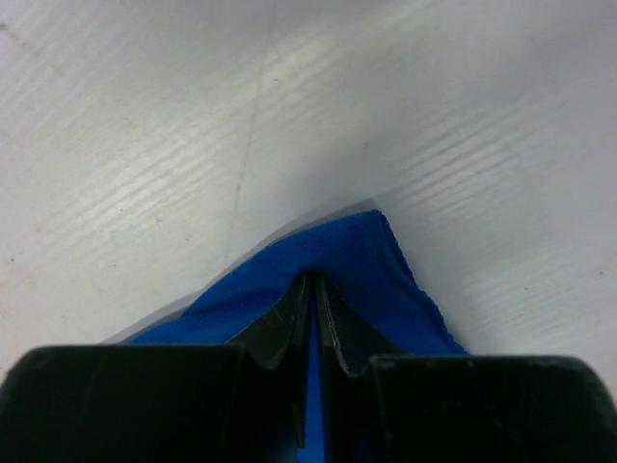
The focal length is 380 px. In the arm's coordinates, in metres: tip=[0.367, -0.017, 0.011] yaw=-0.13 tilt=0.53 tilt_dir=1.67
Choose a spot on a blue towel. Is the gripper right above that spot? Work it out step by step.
Blue towel: pixel (354, 248)
Spot straight below the gripper: (312, 283)
Offset right in the image ≈ 0.016 m
Offset up in the image ≈ 0.017 m
Image right, in the arm's axes = (cos(yaw), sin(yaw)) = (cos(-0.13), sin(-0.13)) = (0.992, -0.130)
Image up, in the arm's axes = (-sin(yaw), cos(yaw)) = (0.130, 0.992)
Move = offset right × image right + offset up × image up = 0.016 × (0.992, -0.130) + 0.017 × (0.130, 0.992) = (0.018, 0.015) m
Target = tip + move = (0.367, -0.017) + (0.018, 0.015) = (0.385, -0.002) m
Distance to move = √(0.018² + 0.015²) = 0.023 m
Lined up (within 0.02 m)? 0.023 ≥ 0.02, so no
